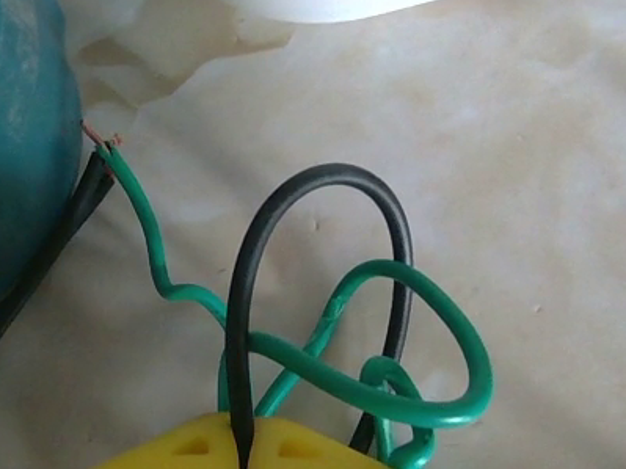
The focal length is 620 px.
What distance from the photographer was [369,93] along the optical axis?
12.5 centimetres

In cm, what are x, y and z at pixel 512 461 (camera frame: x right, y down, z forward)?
(3.3, 3.8, 10.6)

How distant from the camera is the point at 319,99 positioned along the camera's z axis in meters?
0.126

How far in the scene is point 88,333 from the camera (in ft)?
0.376

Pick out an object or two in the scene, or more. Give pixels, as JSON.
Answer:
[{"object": "black cable", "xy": [327, 171]}, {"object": "green cable", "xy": [195, 295]}]

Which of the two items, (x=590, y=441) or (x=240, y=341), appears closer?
(x=240, y=341)

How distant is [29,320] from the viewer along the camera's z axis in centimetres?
11.6

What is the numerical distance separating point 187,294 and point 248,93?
4.3 cm

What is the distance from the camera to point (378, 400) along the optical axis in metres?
0.076

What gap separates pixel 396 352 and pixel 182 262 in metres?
0.043

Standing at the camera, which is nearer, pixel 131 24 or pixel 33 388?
pixel 33 388

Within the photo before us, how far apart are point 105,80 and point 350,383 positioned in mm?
88

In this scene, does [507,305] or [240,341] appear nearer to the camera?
[240,341]

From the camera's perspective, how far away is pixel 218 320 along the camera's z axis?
114 millimetres

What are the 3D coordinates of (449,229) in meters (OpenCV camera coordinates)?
(0.025, -0.001, 0.117)

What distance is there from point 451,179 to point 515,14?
3.8 cm

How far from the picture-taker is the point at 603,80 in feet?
0.407

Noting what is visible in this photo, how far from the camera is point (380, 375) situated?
0.088 m
